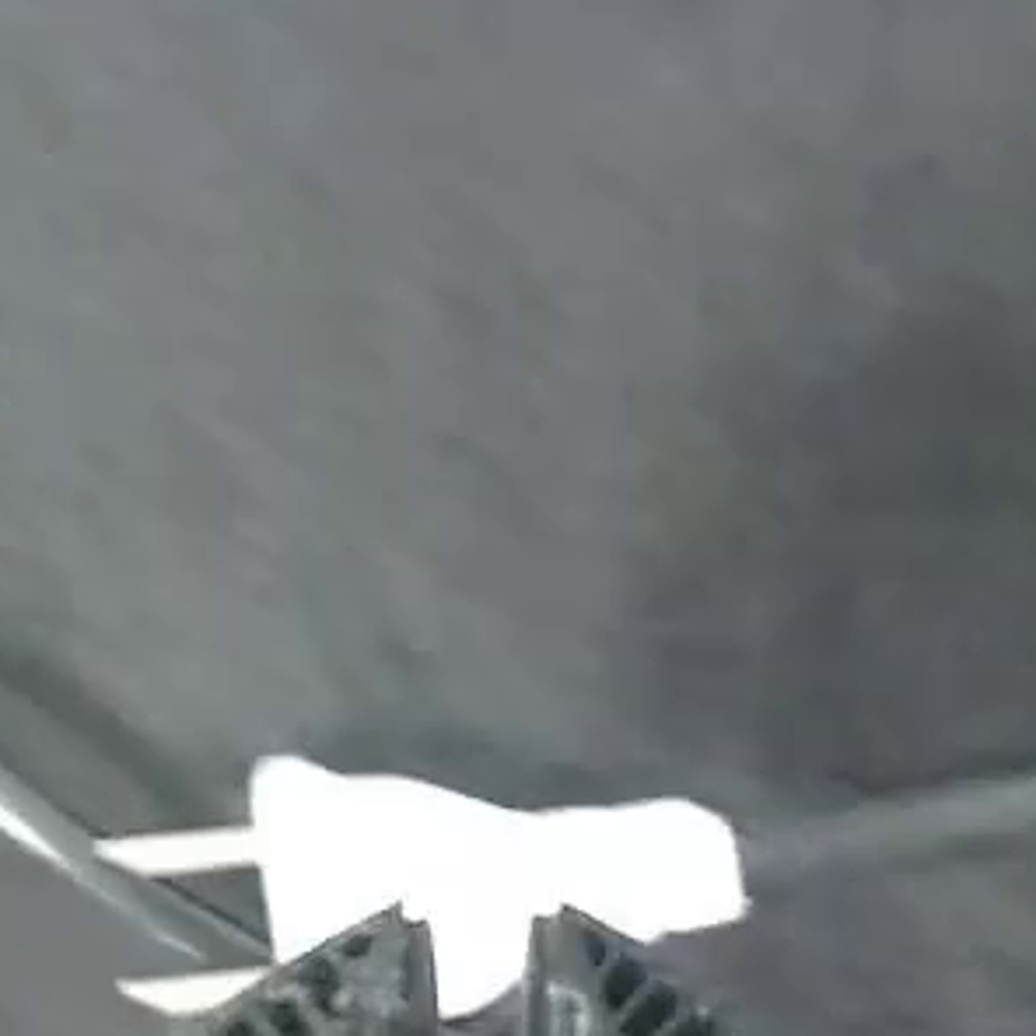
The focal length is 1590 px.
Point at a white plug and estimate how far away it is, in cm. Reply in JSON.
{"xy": [341, 848], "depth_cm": 14.6}
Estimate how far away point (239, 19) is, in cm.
12.6
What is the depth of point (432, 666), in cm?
14.3
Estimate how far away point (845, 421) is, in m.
0.131
